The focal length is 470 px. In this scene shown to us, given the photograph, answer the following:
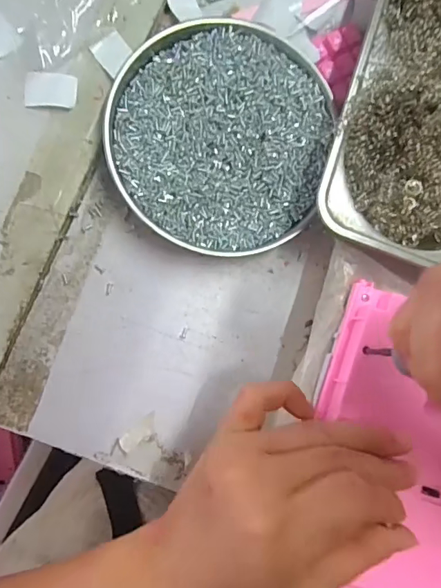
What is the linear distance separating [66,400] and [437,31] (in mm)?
306

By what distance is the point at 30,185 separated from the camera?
269 mm

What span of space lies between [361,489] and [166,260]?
164mm

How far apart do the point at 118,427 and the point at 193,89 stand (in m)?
0.205

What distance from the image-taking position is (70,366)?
275 millimetres

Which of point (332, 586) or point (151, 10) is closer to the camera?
point (332, 586)

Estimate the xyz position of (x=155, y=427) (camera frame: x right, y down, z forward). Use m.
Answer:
(-0.039, 0.080, 0.280)

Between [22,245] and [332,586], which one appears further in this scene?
[22,245]

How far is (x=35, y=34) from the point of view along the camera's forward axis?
0.268 meters

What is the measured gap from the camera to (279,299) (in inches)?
11.67

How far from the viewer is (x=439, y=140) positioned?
26.4 centimetres

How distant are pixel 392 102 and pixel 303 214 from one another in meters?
0.078

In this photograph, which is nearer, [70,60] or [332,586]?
[332,586]

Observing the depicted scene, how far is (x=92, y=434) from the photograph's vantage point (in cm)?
27.5

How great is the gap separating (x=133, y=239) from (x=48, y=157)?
2.64 inches

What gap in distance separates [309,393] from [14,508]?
0.408m

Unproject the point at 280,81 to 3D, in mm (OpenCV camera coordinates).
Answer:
(36, -128, 279)

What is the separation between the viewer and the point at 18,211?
0.268 metres

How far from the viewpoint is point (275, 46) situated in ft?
0.915

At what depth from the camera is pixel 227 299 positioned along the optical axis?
0.291 metres

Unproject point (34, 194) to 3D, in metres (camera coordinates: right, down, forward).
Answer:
(-0.108, -0.057, 0.269)
